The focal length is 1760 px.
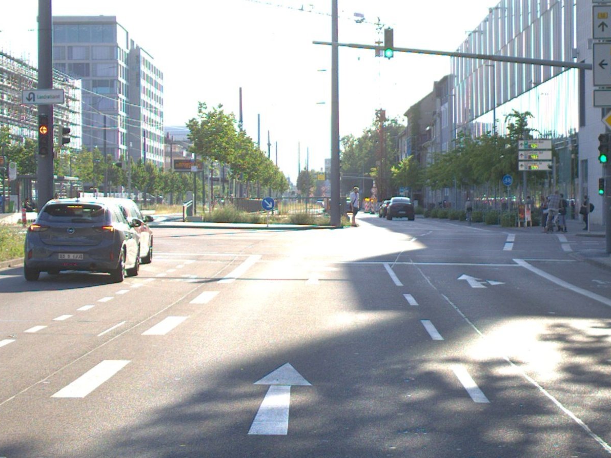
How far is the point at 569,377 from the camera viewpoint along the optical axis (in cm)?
1573

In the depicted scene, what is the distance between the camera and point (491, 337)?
20244 millimetres

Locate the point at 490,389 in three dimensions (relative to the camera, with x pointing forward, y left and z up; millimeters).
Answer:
(14567, -1540, -1322)

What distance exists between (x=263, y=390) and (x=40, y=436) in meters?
3.06

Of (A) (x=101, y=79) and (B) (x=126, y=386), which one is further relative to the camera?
(A) (x=101, y=79)

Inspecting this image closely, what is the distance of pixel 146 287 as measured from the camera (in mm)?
29426

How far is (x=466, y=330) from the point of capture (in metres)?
21.0

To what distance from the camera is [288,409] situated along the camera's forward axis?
12.9 metres

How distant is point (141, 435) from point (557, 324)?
11762mm

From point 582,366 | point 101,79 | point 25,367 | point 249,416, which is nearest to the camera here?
point 249,416

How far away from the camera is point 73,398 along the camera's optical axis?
531 inches

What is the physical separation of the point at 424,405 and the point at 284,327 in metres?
7.70

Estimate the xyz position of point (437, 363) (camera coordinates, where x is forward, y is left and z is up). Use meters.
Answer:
(16.76, -1.26, -1.28)

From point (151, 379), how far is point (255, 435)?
3470 millimetres

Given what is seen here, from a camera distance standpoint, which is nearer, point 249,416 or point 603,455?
point 603,455

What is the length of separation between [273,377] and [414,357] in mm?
2723

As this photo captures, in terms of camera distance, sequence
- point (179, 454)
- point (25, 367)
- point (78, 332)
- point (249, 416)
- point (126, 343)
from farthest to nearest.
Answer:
point (78, 332) → point (126, 343) → point (25, 367) → point (249, 416) → point (179, 454)

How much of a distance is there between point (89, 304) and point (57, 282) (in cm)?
591

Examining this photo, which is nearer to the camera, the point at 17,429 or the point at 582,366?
the point at 17,429

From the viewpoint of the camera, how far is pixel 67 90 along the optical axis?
157 feet

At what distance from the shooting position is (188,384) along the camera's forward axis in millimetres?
14549

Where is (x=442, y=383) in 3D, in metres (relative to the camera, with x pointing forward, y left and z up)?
(14.89, -1.16, -1.31)

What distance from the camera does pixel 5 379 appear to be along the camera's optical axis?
48.6 ft
